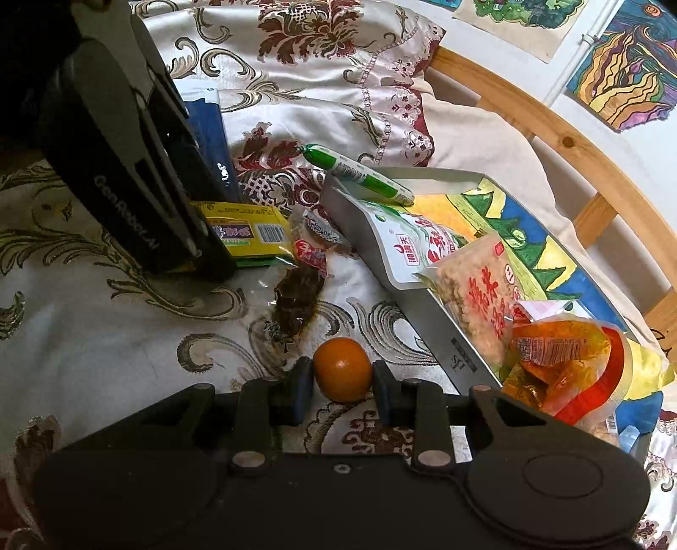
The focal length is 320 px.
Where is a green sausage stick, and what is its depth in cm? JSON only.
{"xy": [342, 166], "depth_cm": 24.0}
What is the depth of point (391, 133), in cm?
33.3
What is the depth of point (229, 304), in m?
0.162
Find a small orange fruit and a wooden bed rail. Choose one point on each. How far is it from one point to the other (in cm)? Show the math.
Small orange fruit: pixel (342, 363), depth ~ 13.6 cm
Wooden bed rail: pixel (516, 105), depth ~ 40.5 cm
Offset in the image plane ~ 45.2 cm
Depth offset = 40.5 - 13.6 = 26.9 cm
Straight-line distance = sqrt(offset in the image plane**2 + depth offset**2) = sqrt(45.2**2 + 26.9**2) = 52.6 cm
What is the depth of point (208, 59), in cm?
27.5
